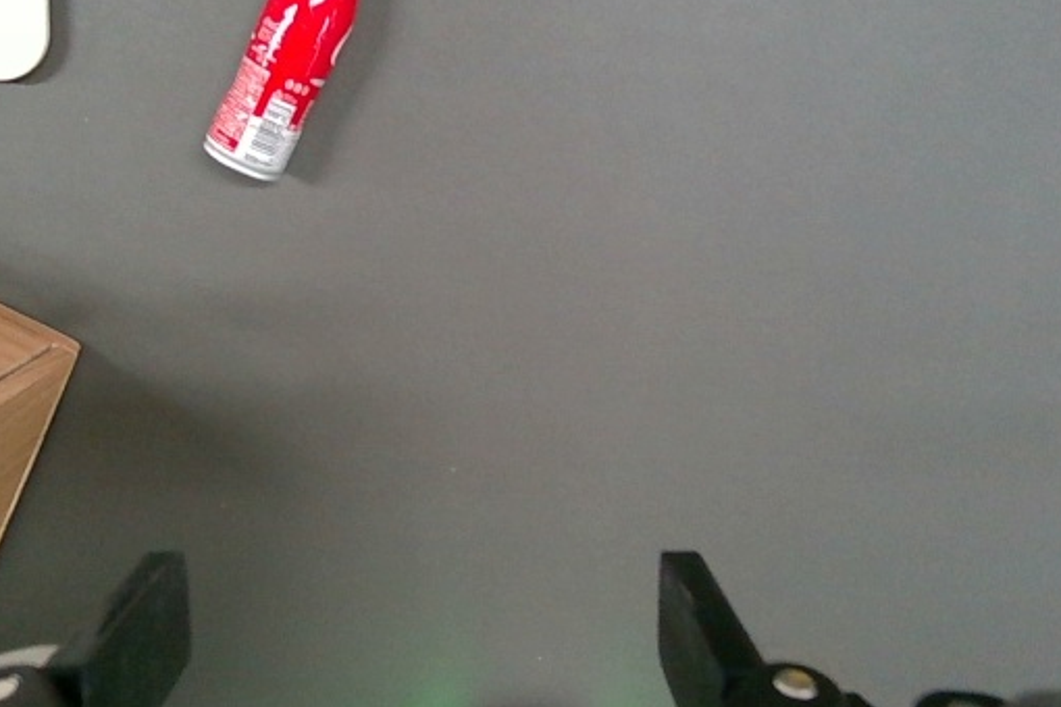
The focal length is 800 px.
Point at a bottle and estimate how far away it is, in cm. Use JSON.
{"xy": [304, 21], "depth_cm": 46.8}
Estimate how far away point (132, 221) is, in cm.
55.2
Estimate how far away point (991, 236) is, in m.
0.546
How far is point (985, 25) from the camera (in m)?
0.510
